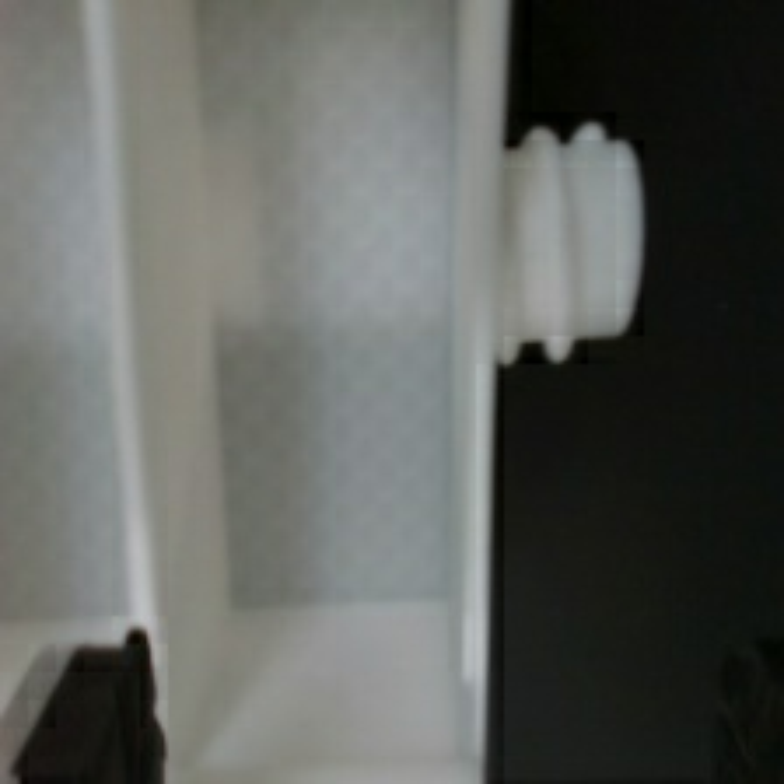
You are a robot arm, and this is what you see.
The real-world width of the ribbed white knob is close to 0.9 inches.
